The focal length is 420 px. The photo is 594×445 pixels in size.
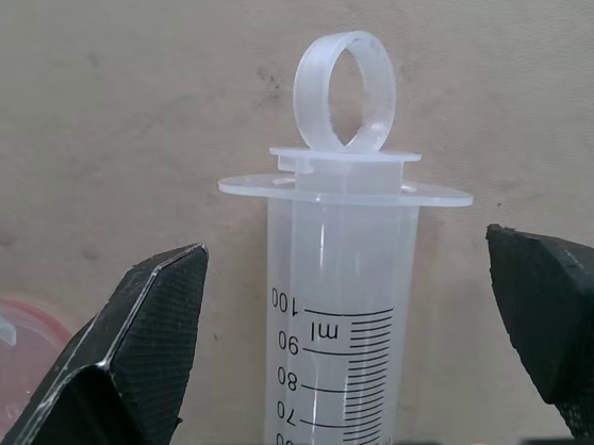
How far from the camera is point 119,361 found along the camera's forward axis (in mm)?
63

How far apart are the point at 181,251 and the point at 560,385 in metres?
0.078

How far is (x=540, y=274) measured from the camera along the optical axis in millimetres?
79

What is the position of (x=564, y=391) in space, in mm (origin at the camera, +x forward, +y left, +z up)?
(72, -47, -30)

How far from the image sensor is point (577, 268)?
0.230 ft

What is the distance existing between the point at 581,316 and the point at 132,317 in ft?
0.242

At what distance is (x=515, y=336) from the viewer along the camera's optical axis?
0.088m

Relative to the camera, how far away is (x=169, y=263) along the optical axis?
0.276ft

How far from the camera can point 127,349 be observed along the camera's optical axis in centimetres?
6.6

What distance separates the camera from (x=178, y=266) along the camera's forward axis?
87 mm

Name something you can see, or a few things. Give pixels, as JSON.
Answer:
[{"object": "scale-marked barrel", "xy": [340, 328]}]

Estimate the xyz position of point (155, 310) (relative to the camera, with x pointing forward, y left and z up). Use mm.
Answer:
(76, 25, -16)

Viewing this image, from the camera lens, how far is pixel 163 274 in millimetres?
81
